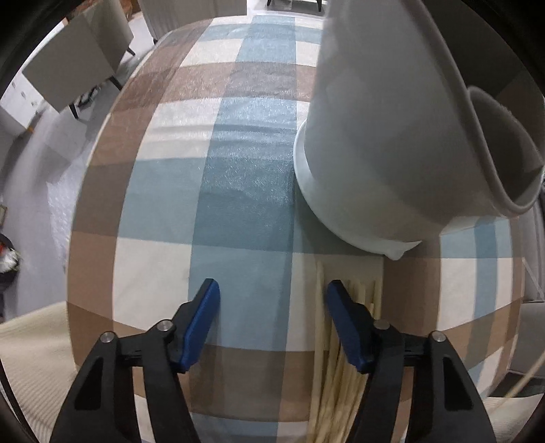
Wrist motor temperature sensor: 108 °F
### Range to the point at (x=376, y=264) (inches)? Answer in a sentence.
That's 5.2 inches.

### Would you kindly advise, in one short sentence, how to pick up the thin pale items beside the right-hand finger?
Pinch them gently near the middle so that they don't slip or snap.

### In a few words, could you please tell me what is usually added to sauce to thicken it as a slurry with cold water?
Cornstarch (cornflour)

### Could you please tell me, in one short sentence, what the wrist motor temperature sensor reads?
The wrist motor temperature sensor reads 108 °F.

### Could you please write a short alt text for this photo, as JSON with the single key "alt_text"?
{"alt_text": "Two black gripper fingers above a checked cloth, with thin pale sticks and a white cup-like object nearby"}

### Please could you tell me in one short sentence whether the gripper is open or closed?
The gripper is open, with a clear gap between its fingertips.

